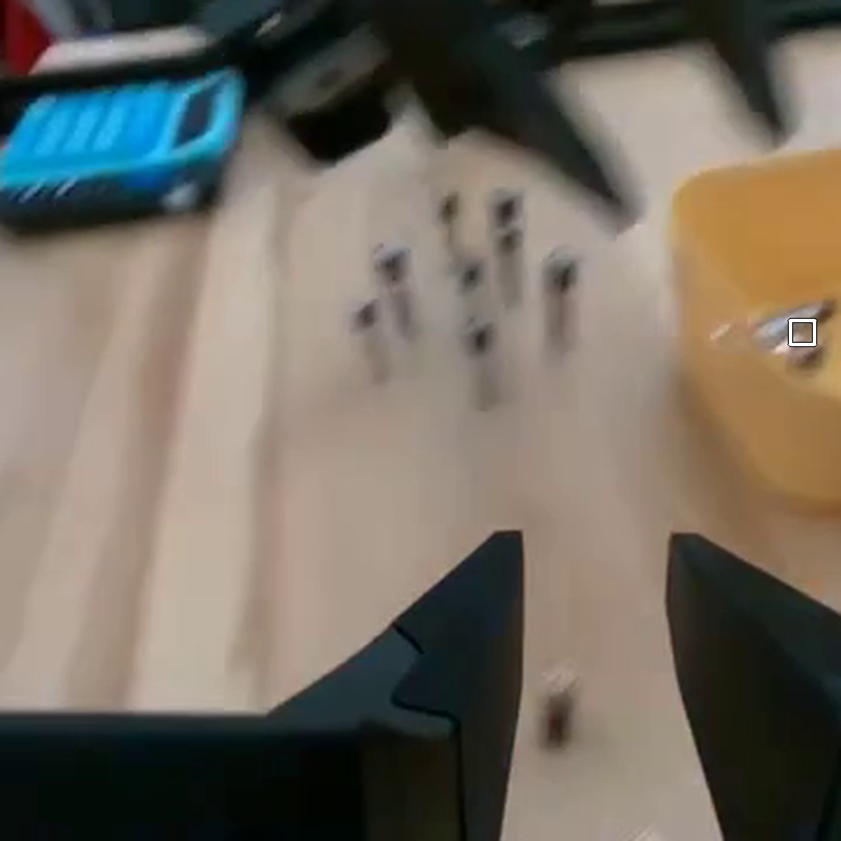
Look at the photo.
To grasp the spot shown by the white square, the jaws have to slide right.
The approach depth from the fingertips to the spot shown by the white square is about 250 millimetres.
